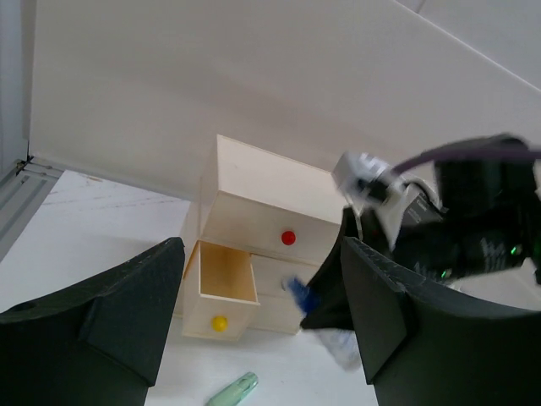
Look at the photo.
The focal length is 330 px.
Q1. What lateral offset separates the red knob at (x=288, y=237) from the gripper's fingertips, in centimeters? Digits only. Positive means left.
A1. -2.7

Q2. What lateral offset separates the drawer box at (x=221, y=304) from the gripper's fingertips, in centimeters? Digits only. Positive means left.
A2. 5.3

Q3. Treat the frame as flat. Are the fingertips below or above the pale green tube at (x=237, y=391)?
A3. above

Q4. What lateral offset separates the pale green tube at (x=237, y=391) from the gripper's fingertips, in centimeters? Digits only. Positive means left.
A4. 4.1

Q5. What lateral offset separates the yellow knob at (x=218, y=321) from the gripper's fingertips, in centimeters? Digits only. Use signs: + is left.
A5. 5.7

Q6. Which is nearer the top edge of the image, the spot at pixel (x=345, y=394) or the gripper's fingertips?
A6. the gripper's fingertips

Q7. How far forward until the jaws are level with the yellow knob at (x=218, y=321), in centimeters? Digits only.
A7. 5.8

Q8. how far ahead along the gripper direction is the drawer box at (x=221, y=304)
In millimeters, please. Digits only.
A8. 69

